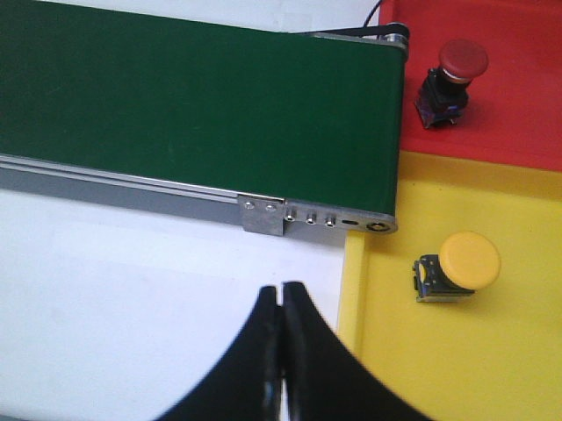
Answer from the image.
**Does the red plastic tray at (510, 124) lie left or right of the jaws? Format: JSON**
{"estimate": "right"}

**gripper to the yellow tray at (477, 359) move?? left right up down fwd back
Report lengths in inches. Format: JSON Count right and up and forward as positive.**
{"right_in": 6, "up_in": -6, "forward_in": 6}

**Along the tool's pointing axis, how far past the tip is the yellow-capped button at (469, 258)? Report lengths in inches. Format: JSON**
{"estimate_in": 6}

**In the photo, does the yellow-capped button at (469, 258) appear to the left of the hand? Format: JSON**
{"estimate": false}

